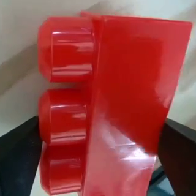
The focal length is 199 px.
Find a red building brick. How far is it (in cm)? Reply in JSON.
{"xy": [130, 98], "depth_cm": 8.4}
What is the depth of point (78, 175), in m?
0.096
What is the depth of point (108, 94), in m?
0.082
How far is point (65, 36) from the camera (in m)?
0.075
